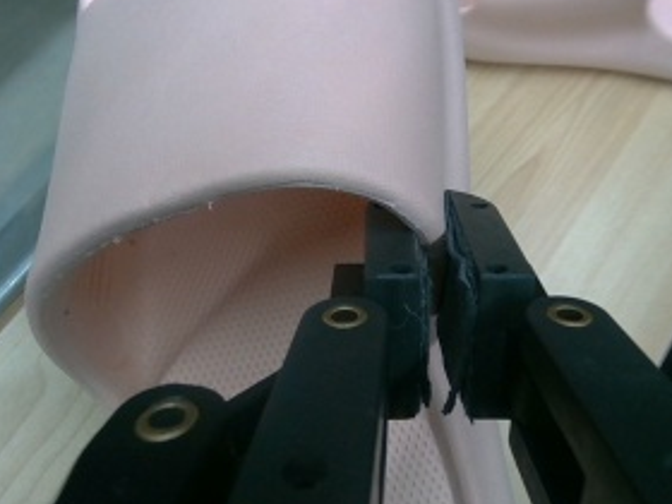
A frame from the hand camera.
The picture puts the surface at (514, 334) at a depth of 3.3 inches.
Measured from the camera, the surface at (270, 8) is 4.7 inches away.
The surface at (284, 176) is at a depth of 3.8 inches.
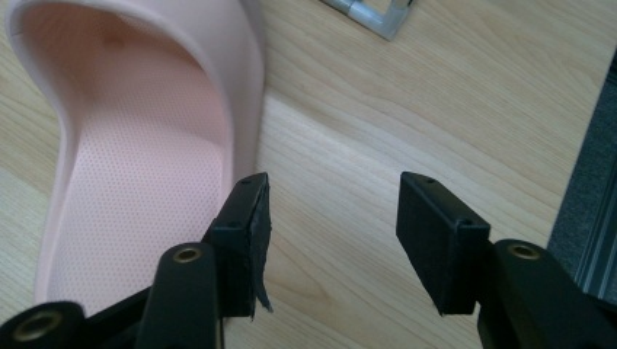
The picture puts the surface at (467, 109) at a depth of 8.5 inches.
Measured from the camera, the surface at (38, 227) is 6.5 inches away.
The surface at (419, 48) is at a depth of 8.9 inches.
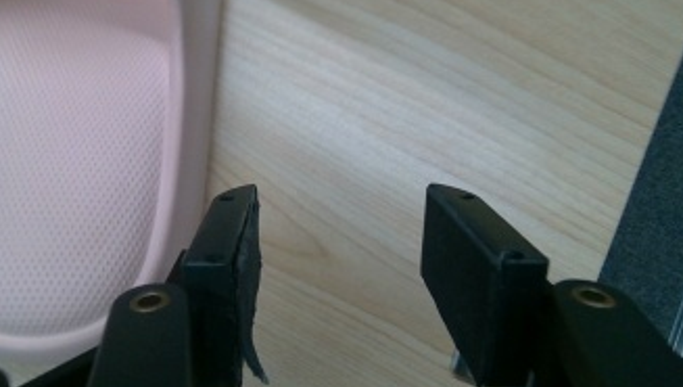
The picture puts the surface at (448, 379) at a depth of 6.9 inches.
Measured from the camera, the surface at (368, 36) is 8.0 inches away.
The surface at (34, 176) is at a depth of 5.4 inches.
